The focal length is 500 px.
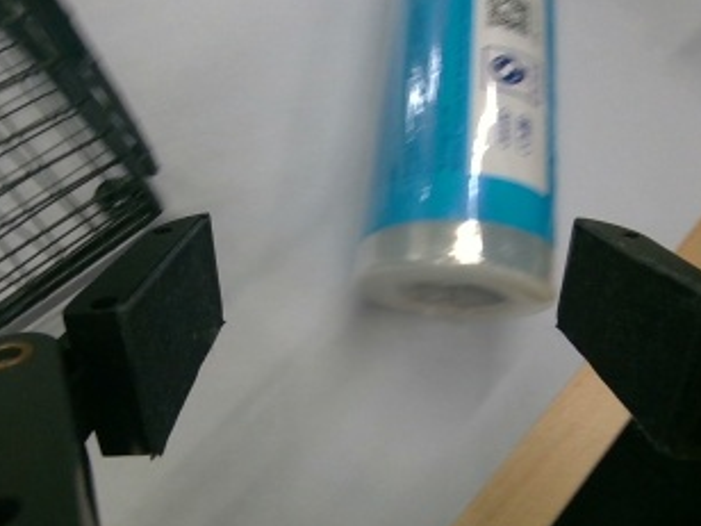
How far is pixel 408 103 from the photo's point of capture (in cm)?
14.8

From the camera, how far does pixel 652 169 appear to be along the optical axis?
0.21 m

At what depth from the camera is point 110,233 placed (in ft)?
0.56

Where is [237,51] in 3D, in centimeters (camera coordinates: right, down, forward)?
(-4.7, -8.7, 20.4)

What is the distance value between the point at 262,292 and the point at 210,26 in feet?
0.38

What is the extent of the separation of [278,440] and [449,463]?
0.188 ft

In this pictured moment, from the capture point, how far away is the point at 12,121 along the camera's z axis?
18.1 cm

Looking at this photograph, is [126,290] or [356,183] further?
[356,183]

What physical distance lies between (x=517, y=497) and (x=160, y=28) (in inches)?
8.80

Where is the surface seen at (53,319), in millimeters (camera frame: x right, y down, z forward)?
(-97, 19, 162)

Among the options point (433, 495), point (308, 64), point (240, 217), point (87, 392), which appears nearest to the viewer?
point (87, 392)

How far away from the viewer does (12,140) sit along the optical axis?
17.9cm

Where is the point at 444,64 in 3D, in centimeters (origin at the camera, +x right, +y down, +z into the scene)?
(2.8, -5.8, 14.5)

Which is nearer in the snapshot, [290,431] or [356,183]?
[290,431]

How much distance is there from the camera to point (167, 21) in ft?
0.67

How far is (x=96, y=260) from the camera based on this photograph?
16.9 centimetres

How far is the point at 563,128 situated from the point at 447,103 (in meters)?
0.10

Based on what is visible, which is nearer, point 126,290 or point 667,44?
point 126,290

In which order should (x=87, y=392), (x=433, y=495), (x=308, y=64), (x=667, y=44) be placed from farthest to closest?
(x=667, y=44) > (x=308, y=64) > (x=433, y=495) > (x=87, y=392)

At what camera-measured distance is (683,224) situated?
20.6 centimetres

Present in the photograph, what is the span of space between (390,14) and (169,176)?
0.400 ft

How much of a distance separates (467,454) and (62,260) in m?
0.15

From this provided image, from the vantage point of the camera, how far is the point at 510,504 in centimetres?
16.4
